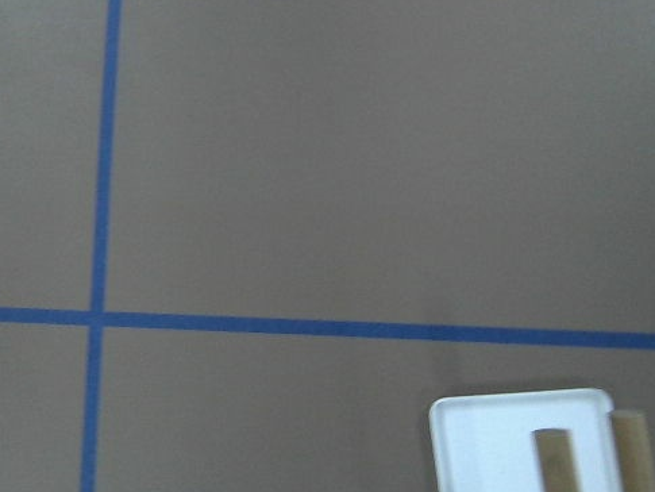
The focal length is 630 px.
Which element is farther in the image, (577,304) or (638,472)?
(577,304)

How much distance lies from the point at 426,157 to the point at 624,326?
0.160 m

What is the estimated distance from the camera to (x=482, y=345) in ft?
1.318

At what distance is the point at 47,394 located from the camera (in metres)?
0.412

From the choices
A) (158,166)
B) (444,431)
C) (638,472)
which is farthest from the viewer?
(158,166)

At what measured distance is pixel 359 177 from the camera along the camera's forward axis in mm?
417

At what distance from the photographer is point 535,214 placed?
0.409 meters

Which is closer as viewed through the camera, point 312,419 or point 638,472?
point 638,472

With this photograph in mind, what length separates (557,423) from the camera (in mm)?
393

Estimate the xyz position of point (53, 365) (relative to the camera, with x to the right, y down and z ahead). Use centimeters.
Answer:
(-18.3, 8.0, 41.4)

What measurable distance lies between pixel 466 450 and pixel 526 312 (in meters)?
0.093

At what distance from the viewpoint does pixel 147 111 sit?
429 mm

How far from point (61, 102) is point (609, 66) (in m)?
0.372

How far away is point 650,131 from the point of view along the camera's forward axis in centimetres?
41.0

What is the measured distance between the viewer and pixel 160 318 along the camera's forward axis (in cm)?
41.4

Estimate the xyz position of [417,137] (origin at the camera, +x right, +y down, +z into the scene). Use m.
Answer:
(0.060, -0.072, 0.418)

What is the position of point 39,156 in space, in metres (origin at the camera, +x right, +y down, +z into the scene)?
(-0.202, -0.063, 0.429)

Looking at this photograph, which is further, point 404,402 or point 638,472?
point 404,402

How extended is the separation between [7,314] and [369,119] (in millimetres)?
279

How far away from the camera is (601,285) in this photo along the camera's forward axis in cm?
40.2

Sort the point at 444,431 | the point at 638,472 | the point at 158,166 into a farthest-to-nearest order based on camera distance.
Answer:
the point at 158,166
the point at 444,431
the point at 638,472

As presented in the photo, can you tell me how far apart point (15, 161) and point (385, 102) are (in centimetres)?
26.1

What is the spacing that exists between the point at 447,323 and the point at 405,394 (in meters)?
0.051
